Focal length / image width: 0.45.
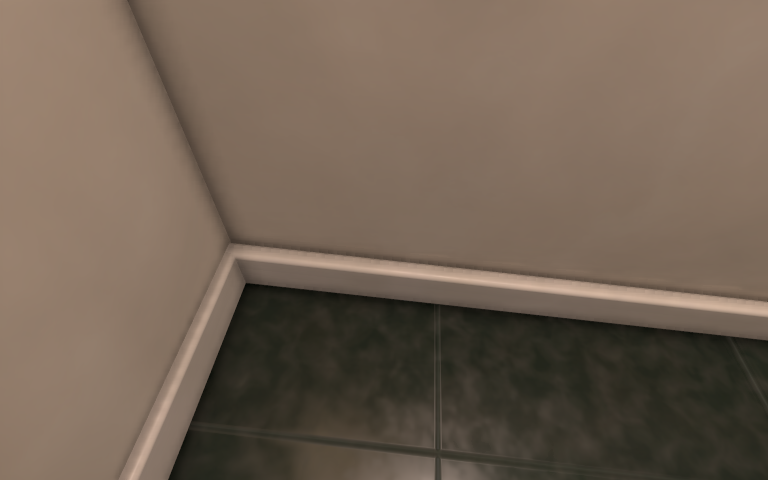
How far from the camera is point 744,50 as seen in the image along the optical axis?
0.36m

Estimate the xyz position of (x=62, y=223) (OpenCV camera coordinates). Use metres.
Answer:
(-0.297, -0.015, 0.332)

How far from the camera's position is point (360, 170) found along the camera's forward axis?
52.9cm

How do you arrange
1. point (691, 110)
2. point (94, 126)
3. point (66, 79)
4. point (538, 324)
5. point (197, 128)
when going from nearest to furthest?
point (66, 79), point (94, 126), point (691, 110), point (197, 128), point (538, 324)

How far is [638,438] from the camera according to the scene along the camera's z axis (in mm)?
606

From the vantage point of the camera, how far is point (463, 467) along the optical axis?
56.4 cm

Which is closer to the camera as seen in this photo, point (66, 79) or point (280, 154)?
point (66, 79)

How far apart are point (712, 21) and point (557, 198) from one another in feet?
0.81

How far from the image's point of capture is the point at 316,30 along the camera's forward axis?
1.265 ft

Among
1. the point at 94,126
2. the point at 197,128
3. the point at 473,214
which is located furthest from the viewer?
the point at 473,214

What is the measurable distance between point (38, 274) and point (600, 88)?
1.936ft

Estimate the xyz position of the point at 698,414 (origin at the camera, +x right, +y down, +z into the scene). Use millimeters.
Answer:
(558, 310, 637)

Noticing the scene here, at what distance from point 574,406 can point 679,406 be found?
0.639ft

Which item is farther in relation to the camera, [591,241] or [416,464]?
[591,241]

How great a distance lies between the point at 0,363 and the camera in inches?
11.44

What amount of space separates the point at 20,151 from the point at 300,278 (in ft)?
1.52

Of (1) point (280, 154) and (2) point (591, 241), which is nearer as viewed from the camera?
(1) point (280, 154)

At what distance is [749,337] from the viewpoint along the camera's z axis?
2.387 ft

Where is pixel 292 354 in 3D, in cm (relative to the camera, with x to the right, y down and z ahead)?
(-16.8, 21.1, 66.0)

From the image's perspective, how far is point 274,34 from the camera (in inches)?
15.45

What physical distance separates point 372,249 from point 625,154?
0.41 m

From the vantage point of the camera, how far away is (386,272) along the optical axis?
671 mm

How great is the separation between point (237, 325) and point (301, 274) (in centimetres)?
15.6
